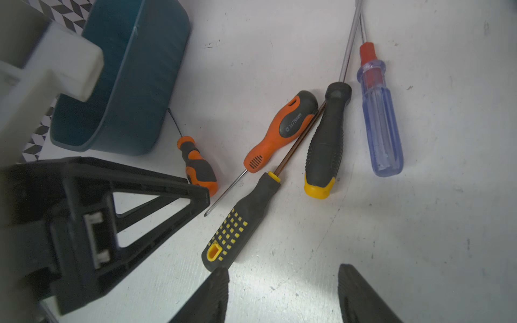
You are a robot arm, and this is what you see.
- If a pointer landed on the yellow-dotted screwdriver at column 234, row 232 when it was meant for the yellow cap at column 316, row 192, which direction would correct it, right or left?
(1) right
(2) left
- (1)
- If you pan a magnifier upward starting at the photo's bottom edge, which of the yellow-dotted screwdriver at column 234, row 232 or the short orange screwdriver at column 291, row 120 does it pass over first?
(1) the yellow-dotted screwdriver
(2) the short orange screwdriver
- (1)
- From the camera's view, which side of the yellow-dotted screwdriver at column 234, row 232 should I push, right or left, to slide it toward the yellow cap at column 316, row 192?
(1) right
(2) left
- (2)
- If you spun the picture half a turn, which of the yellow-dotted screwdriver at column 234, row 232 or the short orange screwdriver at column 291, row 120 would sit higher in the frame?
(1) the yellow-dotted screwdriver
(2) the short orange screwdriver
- (1)
